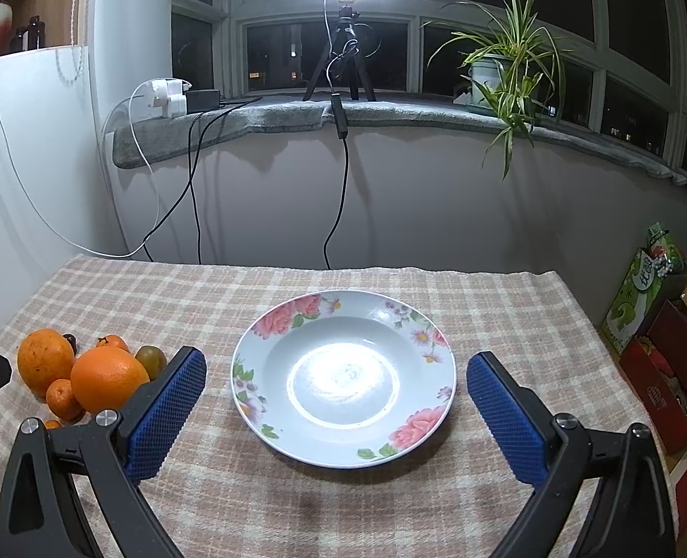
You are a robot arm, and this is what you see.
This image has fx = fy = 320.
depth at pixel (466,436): 212 mm.
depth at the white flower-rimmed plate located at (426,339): 270 mm.
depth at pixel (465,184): 479 mm.
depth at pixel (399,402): 236 mm.
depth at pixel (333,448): 193 mm.
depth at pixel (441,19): 834 mm.
